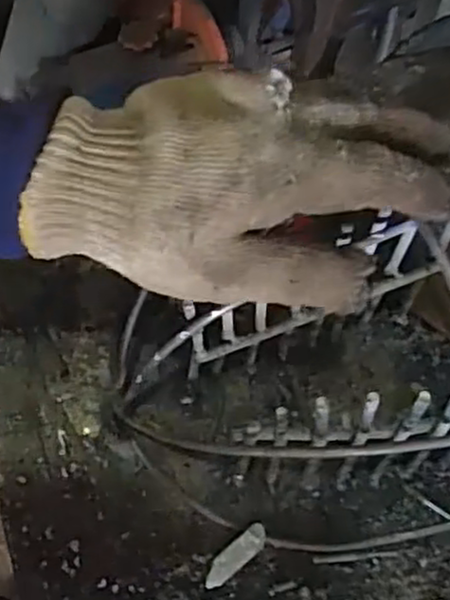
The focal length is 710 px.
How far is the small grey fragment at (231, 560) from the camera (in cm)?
36.6
